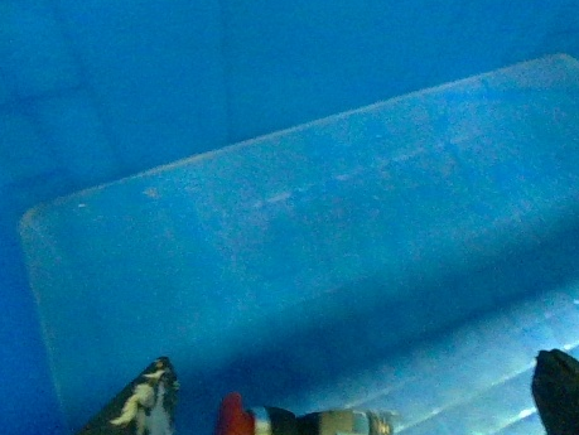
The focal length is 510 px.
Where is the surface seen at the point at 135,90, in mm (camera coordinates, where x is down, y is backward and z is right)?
(-58, -246, -71)

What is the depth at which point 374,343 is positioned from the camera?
0.888 feet

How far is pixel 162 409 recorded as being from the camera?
8.6cm

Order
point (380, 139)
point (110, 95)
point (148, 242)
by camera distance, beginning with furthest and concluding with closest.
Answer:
point (380, 139)
point (148, 242)
point (110, 95)

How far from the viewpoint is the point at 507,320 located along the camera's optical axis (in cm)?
28.3

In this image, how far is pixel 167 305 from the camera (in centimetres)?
27.2

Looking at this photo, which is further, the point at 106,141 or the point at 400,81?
the point at 400,81

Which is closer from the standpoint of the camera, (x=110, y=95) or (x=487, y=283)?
(x=110, y=95)

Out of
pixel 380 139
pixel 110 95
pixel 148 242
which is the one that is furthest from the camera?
pixel 380 139

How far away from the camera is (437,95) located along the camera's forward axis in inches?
13.79

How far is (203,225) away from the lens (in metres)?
0.293

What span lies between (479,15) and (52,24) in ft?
0.767

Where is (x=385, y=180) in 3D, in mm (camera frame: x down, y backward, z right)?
(-22, -317, 59)

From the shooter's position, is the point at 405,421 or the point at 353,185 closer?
the point at 405,421

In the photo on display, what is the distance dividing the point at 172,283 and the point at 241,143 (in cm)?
9.5

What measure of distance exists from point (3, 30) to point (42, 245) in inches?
4.68

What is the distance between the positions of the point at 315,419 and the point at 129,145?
0.169 meters

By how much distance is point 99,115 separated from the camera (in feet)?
0.829

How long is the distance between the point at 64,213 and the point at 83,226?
12 millimetres

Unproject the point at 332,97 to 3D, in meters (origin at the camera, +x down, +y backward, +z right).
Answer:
(-0.074, -0.326, 0.027)

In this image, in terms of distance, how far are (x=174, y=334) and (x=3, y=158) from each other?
0.118 meters

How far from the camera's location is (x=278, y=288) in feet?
0.923

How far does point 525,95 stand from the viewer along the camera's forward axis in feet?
1.162
